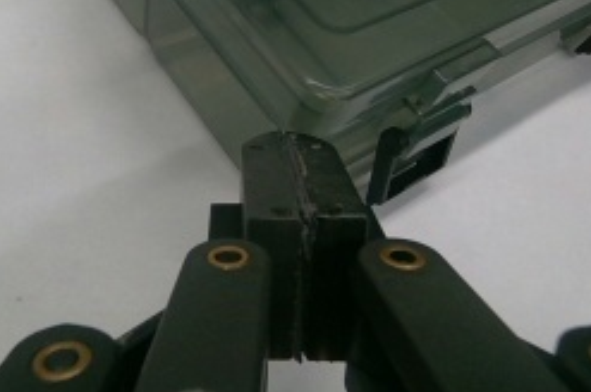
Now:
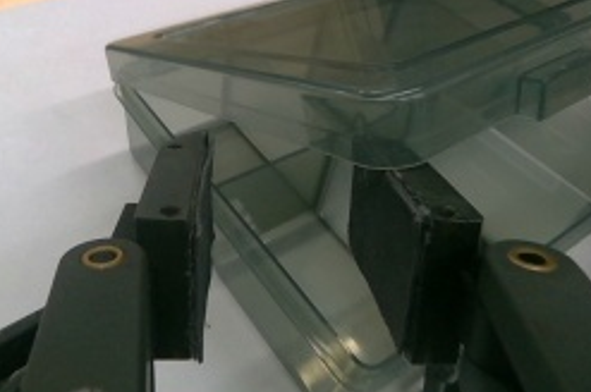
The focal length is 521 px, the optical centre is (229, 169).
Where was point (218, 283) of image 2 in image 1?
[154, 67]
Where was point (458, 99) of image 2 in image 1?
moved
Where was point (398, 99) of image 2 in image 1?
moved
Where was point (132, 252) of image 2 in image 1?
on the gripper
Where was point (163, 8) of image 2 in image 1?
out of view
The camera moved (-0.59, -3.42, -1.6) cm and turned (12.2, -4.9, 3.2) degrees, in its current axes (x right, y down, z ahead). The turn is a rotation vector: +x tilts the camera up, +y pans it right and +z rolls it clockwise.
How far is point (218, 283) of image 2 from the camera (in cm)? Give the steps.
Same point in image 1: (154, 67)
Lens distortion: small
Without the rotation = (154, 67) rotated by (-12.2, 4.9, -3.2) degrees = (198, 183)
Shift in y = 183 - 283 = -100 px
Pixels from centre = 183 - 169 = 14 px
Depth = (focal length * move down - pixels from centre * move ahead) / shift = (521 * (-3.42) - 14 * (-1.6)) / (-100) = (-1781.82 - (-22.4)) / (-100) = -1759.42 / (-100) = 17.6 cm
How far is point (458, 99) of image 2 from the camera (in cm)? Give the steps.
Same point in image 1: it moved, so can't triangulate
Estimated depth: about 9.0 cm
